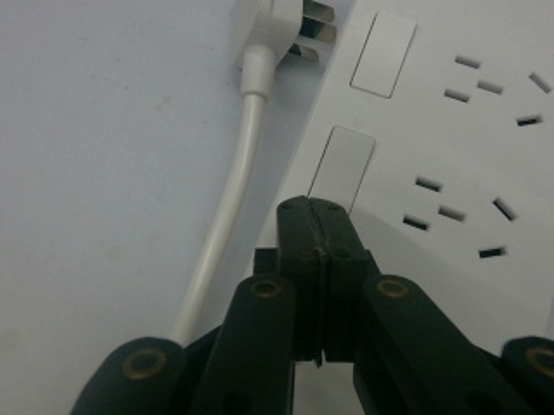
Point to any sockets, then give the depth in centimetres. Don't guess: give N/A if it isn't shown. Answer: [461, 218], 11.2 cm
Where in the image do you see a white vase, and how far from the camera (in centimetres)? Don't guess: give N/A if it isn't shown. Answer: N/A
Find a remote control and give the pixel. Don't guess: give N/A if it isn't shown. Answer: N/A
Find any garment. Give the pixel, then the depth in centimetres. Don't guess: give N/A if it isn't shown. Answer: N/A
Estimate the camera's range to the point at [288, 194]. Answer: 11.7 cm
